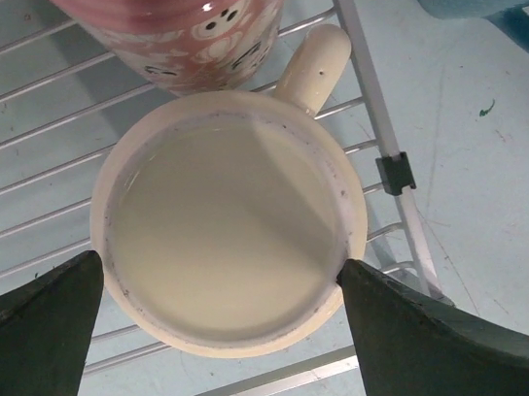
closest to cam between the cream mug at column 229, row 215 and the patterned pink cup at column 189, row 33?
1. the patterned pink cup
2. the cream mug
1
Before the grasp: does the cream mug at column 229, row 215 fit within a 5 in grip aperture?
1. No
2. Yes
2
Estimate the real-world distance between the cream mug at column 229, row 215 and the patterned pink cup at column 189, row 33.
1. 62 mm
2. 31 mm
1
